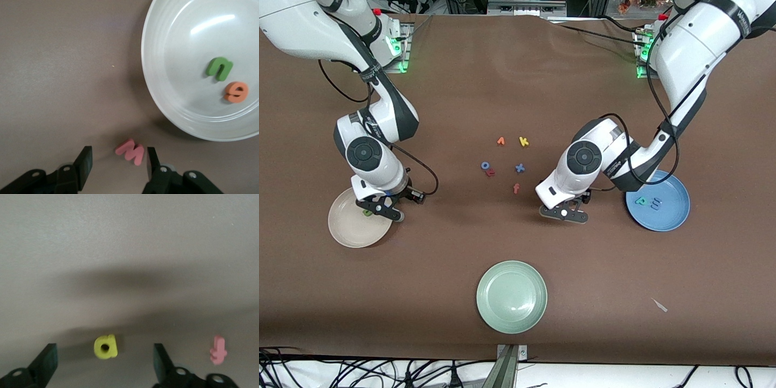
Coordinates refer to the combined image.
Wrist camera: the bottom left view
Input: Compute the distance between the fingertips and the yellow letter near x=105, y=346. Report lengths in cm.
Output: 3.7 centimetres.
